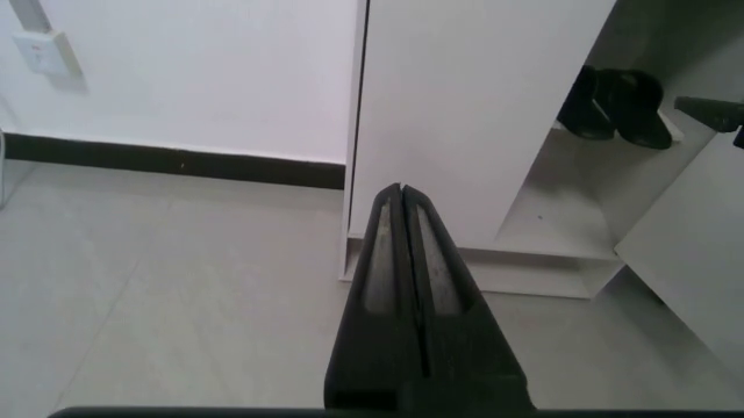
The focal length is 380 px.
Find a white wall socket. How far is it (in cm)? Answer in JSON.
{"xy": [44, 48], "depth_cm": 57.2}
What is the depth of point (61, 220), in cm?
65.5
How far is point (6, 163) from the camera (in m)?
0.727
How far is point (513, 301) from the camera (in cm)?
65.7
